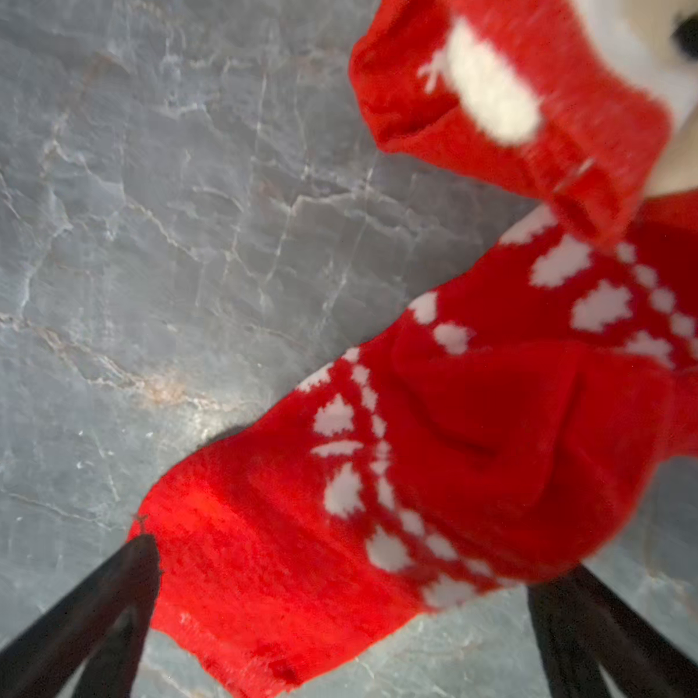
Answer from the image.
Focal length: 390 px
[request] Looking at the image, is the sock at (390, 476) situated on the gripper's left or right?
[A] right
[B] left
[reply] A
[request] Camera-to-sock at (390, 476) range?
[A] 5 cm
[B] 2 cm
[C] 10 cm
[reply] C
